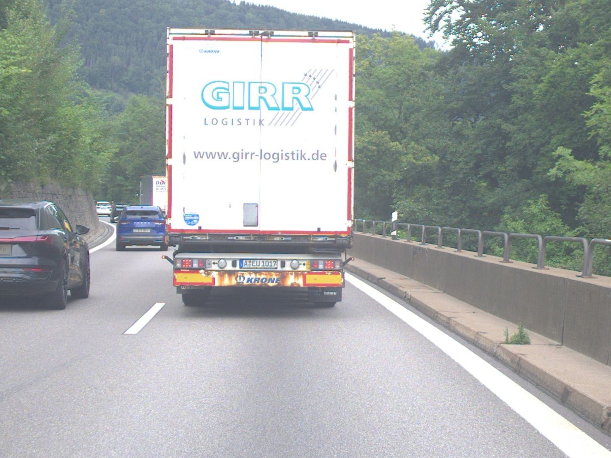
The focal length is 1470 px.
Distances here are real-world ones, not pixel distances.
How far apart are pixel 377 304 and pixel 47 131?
76.1 ft

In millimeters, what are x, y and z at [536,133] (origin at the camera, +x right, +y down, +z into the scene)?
(8355, -3442, 53070)

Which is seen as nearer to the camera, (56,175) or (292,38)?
(292,38)

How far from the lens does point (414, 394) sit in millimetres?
12330

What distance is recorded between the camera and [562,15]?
185ft

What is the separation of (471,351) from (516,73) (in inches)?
1717

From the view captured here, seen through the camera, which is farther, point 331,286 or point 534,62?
point 534,62

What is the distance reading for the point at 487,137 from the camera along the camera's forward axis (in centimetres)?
5829

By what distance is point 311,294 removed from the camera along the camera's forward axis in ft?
69.6

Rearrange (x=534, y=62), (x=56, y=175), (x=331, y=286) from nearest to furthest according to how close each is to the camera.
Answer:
(x=331, y=286)
(x=56, y=175)
(x=534, y=62)

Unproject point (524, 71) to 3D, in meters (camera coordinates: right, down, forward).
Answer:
(8.11, -5.81, 54.56)

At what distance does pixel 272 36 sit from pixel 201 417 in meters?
9.39

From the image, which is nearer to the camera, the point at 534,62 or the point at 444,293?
the point at 444,293

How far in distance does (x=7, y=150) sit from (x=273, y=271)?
798 inches

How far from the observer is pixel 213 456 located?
927 cm

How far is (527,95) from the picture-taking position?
53441 mm

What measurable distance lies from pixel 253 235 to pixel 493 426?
9.13m

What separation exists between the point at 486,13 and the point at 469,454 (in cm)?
5526

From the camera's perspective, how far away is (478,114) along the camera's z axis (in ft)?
199

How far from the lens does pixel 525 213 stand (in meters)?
55.1

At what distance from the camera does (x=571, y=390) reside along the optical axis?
1179cm

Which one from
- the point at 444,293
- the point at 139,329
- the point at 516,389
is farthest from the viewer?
the point at 444,293

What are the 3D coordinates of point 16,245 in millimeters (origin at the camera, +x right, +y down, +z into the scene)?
(-3900, 226, 19924)
